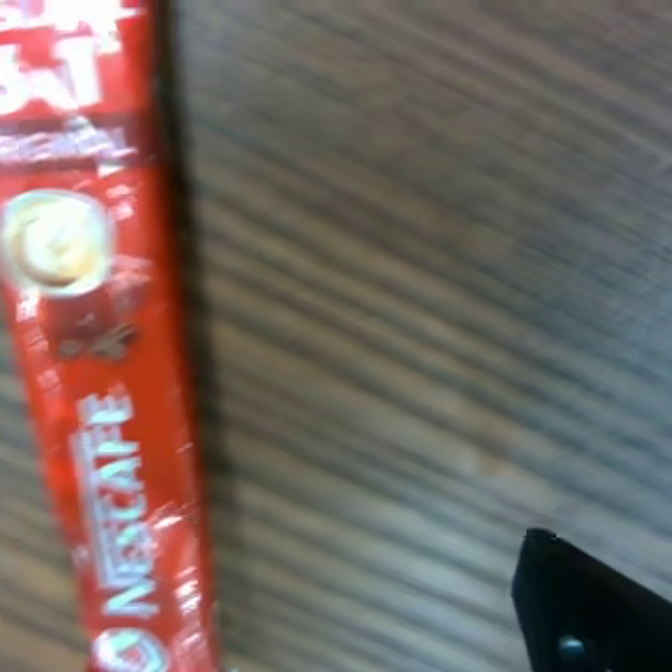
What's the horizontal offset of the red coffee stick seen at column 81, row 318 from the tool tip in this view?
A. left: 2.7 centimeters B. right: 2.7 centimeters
A
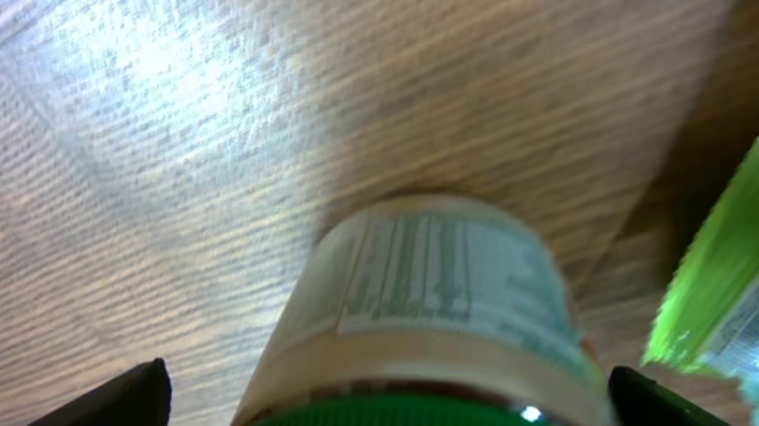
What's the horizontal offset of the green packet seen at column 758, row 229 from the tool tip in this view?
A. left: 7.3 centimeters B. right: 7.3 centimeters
B
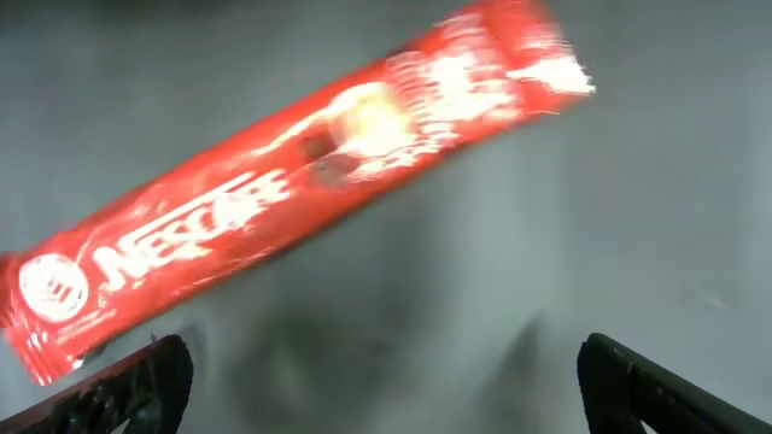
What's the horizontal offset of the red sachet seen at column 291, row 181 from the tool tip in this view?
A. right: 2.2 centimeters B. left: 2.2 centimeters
B
